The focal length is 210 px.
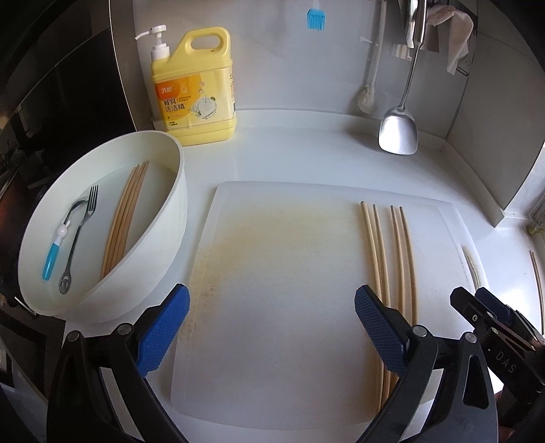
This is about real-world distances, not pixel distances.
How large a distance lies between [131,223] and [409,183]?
422 millimetres

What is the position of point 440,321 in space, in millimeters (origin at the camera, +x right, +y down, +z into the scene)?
(177, 99, 150)

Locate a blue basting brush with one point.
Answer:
[315, 18]

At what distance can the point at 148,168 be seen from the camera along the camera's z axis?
0.899 ft

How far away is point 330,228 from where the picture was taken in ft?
0.73

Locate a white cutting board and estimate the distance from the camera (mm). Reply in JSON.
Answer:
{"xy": [279, 245], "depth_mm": 209}

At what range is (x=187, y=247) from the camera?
0.22 meters

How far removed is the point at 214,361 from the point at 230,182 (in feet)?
0.70

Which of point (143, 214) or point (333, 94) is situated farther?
point (333, 94)

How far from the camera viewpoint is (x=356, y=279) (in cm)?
18.6

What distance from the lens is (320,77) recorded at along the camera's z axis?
32.0cm

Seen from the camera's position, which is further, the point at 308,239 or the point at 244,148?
the point at 244,148

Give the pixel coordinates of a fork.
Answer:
[76, 234]

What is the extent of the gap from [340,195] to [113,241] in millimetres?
285

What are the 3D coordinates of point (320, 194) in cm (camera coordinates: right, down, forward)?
(5.9, -4.2, 25.6)

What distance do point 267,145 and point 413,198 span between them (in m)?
0.26

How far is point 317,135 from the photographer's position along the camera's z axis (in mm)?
377

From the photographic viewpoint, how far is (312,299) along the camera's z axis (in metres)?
0.17

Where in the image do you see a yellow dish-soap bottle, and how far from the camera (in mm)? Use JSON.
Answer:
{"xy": [193, 99], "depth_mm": 276}

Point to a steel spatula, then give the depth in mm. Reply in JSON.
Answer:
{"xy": [398, 129], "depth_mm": 313}

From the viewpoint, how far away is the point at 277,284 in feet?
0.61

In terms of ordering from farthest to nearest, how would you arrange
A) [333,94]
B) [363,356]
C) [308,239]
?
[333,94], [308,239], [363,356]

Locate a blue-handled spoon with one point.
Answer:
(55, 252)
